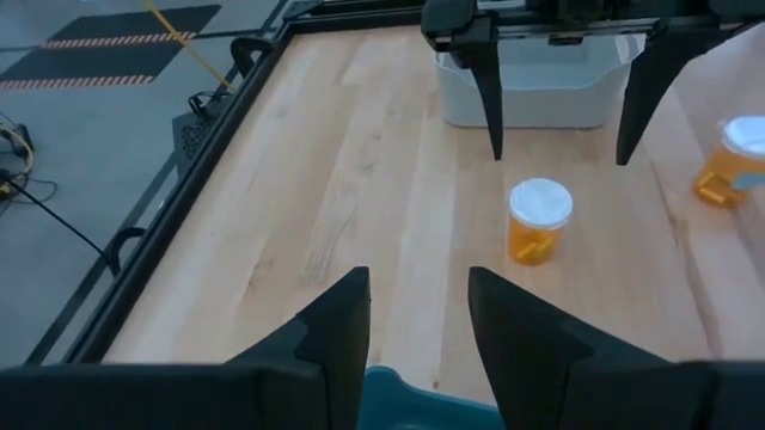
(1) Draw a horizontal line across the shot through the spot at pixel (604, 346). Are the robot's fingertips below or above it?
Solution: In the shot, the robot's fingertips are above the spot at pixel (604, 346).
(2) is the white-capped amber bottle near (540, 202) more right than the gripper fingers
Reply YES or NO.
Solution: YES.
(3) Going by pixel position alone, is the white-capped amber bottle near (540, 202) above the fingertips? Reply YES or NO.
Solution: YES.
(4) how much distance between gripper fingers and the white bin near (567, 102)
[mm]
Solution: I estimate 359 millimeters.
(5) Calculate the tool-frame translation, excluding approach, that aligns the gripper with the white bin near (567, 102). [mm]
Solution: The gripper should go 173 millimeters right and 33 millimeters up.
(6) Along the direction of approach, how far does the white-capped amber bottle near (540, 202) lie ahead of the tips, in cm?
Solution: 18.0 centimeters in the pointing direction.
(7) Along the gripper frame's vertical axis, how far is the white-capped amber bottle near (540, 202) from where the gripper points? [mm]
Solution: Move the gripper 32 millimeters down.
